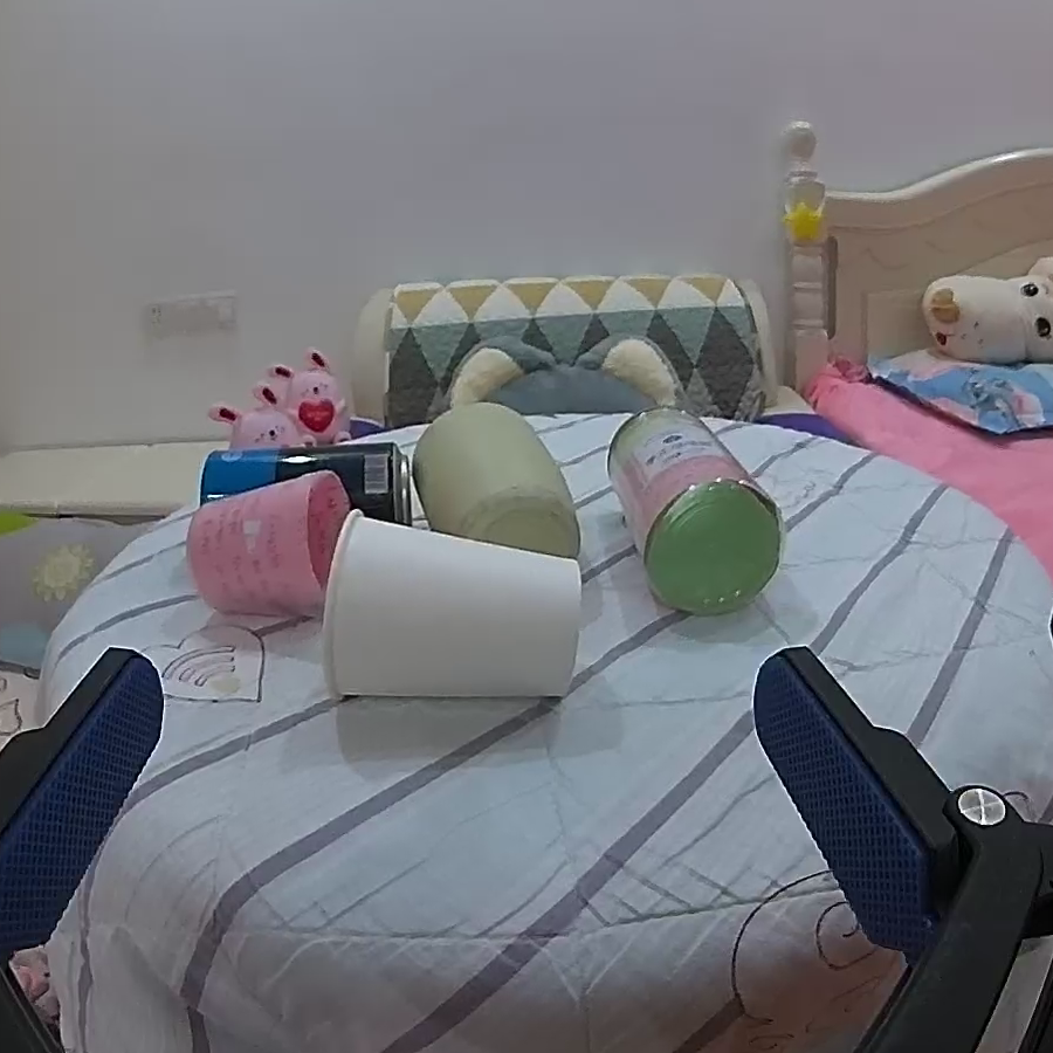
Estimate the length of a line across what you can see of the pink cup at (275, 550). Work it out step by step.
Actual span ≈ 6.3 cm
Endpoints: (258, 488), (295, 619)
Span in pixels = √((295 − 258)² + (619 − 488)²) = 136 px
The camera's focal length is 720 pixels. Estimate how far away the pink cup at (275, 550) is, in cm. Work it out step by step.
Depth = focal length × actual span / span in pixels = 720 × 6.3 / 136 = 33.4 cm
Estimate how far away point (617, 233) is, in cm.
134.8
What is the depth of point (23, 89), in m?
1.42
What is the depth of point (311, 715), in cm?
25.8
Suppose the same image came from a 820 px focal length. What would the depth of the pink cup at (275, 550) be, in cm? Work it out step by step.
Depth = focal length × actual span / span in pixels = 820 × 6.3 / 136 = 38.0 cm
